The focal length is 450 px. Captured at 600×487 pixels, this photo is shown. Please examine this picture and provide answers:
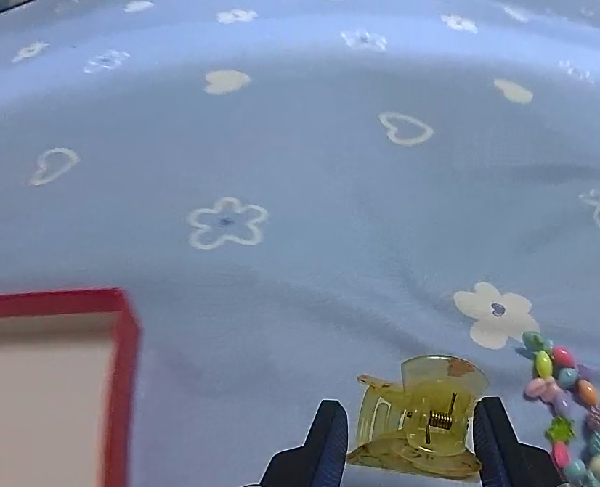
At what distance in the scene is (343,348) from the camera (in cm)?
16.8

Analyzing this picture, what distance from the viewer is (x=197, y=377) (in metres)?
0.161

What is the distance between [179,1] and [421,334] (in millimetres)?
463

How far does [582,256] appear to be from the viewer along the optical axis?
0.200 m

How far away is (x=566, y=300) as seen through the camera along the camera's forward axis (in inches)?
7.13

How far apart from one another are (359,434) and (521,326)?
101mm

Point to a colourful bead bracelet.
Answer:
(571,419)

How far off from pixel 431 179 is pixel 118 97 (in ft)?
0.753

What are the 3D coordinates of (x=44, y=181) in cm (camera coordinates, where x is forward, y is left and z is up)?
(24.3, 16.0, 4.2)

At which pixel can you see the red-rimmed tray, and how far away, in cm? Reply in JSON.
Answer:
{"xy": [124, 352], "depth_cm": 16.2}

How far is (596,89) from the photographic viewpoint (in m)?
0.346

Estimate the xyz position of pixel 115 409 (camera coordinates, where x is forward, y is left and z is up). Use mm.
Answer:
(145, 70, -56)

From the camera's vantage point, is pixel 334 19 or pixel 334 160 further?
pixel 334 19

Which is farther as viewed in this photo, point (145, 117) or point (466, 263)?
point (145, 117)

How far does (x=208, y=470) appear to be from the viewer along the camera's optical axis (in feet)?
0.451

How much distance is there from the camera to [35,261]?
20.2cm

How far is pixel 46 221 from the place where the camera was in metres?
0.220

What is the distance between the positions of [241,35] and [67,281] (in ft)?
0.887

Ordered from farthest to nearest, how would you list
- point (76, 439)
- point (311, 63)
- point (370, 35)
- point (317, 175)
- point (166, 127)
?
point (370, 35) → point (311, 63) → point (166, 127) → point (317, 175) → point (76, 439)
